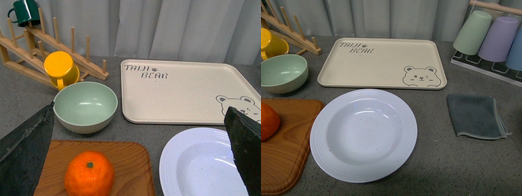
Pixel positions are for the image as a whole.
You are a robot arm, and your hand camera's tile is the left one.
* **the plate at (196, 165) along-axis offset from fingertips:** 17.0 cm
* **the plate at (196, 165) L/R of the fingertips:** right
